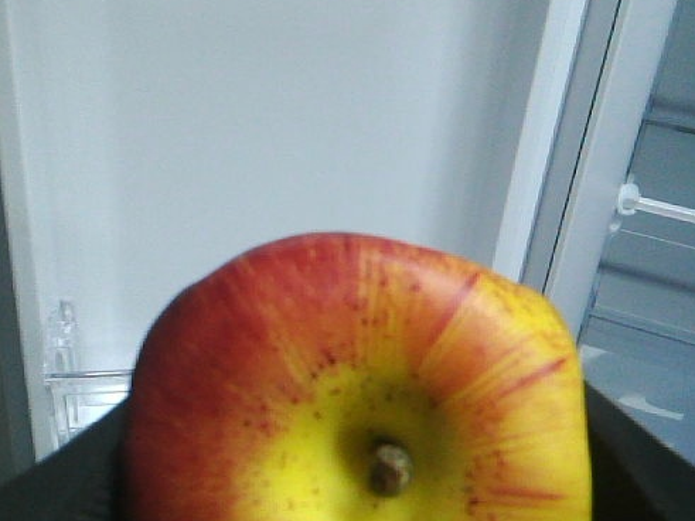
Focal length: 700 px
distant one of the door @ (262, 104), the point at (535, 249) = the point at (535, 249)
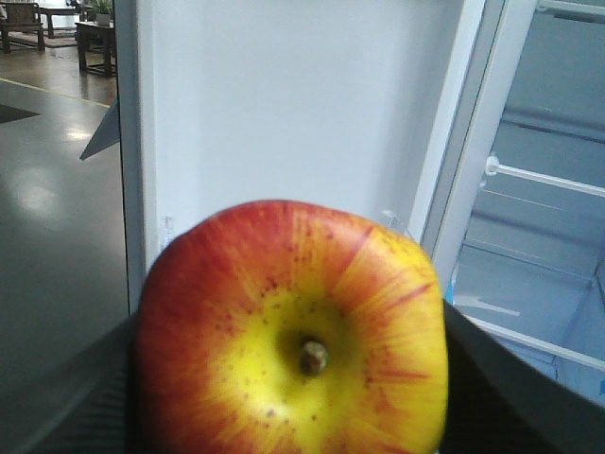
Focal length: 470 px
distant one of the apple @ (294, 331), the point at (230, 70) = the point at (230, 70)
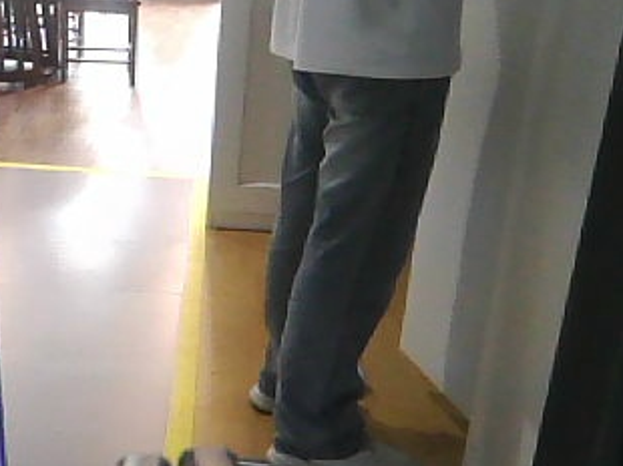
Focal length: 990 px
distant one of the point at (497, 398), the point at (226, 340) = the point at (226, 340)
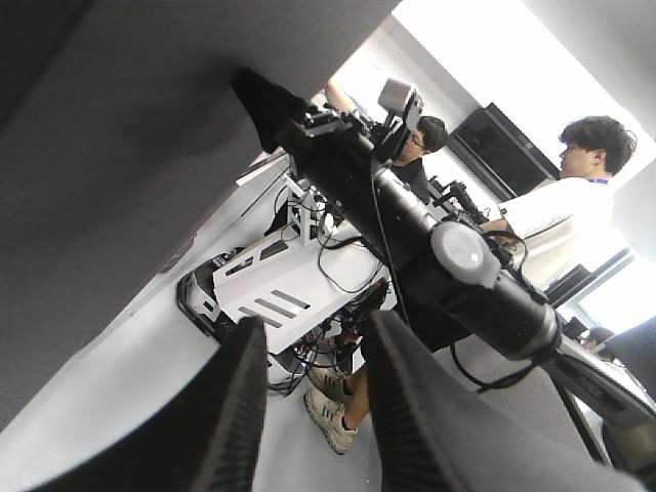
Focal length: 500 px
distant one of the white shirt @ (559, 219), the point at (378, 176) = the white shirt @ (559, 219)
